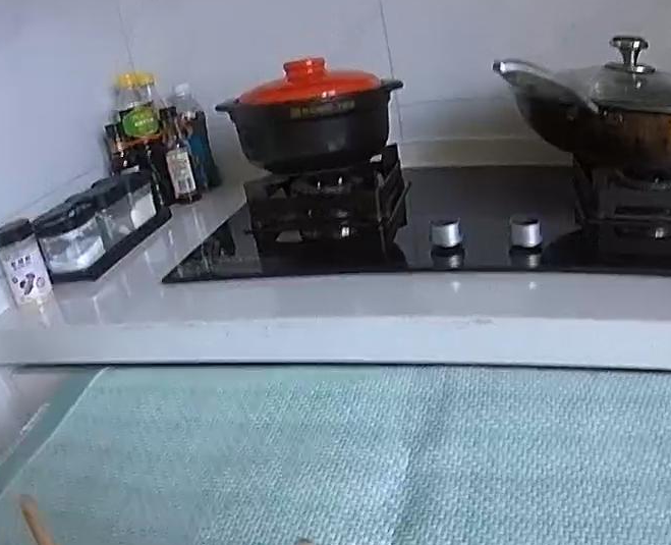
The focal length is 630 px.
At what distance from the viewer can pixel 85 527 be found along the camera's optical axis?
447 mm

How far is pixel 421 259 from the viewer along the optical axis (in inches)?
26.97

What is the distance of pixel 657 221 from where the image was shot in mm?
697

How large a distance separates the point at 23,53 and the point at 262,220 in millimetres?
466

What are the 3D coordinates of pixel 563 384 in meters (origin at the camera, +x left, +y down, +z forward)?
(-0.205, 0.092, 0.529)

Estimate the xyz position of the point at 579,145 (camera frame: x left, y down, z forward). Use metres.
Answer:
(-0.287, -0.161, 0.695)

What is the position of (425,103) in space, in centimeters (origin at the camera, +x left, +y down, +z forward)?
(-15.7, -29.9, 106.1)

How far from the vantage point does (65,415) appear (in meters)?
0.608

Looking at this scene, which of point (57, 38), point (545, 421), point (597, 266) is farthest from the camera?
point (57, 38)

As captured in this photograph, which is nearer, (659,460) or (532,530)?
(532,530)

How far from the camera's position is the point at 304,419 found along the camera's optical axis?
0.541 meters

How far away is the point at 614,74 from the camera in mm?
702

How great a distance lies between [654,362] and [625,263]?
0.134m

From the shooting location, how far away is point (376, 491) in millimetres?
449

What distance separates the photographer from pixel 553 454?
0.456 metres

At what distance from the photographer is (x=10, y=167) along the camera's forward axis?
2.666 ft

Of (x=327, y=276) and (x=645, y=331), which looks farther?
(x=327, y=276)

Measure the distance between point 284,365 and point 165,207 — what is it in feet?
1.689

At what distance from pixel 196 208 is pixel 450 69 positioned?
494 millimetres

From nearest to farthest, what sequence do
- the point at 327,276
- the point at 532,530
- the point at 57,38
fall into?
the point at 532,530
the point at 327,276
the point at 57,38

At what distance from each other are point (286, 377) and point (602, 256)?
36.3 cm

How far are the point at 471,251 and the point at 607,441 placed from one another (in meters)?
0.285

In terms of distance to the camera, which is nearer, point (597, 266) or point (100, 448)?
point (100, 448)
